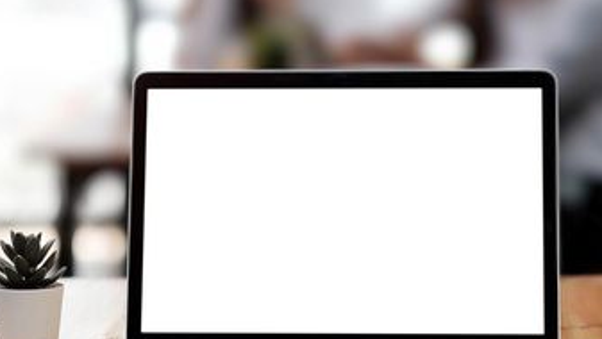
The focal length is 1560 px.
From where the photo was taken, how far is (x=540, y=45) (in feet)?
14.9

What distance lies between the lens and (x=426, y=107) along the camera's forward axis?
1409 millimetres

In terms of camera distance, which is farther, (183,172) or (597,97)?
(597,97)

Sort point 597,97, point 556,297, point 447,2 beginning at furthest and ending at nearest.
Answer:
point 447,2 > point 597,97 > point 556,297

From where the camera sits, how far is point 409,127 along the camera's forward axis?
1.41 meters

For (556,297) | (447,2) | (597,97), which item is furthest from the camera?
(447,2)

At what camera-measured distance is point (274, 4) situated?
190 inches

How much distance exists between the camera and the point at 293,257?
1.41 m

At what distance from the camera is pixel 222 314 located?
1.39 meters

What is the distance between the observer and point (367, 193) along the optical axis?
141 centimetres

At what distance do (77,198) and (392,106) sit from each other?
314cm

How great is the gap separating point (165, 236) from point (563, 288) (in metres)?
0.57

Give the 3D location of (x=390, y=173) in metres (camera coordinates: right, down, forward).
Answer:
(0.08, 0.00, 1.41)

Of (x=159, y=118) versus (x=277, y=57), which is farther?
(x=277, y=57)

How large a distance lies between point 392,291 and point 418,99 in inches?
6.9

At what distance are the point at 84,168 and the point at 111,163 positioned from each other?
78 mm

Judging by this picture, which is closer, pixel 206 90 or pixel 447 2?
pixel 206 90

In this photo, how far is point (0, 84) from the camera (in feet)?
17.0

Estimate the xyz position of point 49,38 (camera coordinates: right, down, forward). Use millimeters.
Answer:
(-832, -434, 5142)

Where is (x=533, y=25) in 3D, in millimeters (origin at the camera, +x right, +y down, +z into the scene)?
(682, -422, 4605)

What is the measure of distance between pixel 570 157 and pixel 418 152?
298 centimetres

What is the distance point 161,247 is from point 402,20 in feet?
11.9

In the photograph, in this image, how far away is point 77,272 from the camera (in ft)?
16.3
